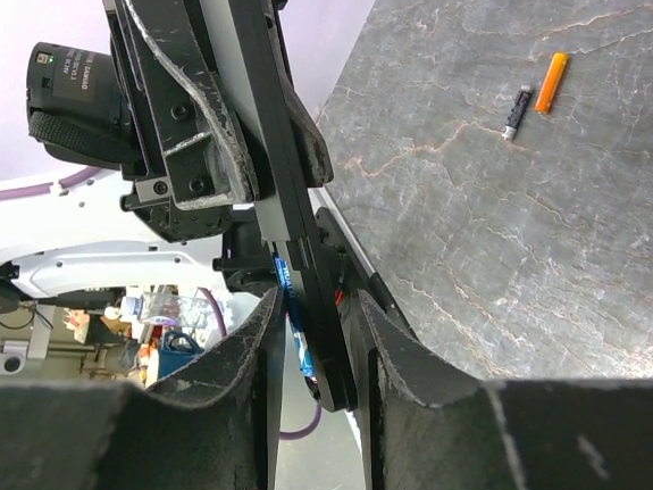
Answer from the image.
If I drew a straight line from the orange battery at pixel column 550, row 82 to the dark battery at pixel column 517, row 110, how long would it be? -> 3.1cm
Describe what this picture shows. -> A robot gripper holds a blue battery above the edge of a grey marble-patterned table, where a black battery and an orange battery lie, with dark gripper fingers in the foreground and a cluttered room behind.
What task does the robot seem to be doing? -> Picking up or handling batteries
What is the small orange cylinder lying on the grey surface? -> It is an orange battery.
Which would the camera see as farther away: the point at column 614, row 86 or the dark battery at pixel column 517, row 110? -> the dark battery at pixel column 517, row 110
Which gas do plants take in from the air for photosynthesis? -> Carbon dioxide
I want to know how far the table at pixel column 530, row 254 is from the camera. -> 32.4cm
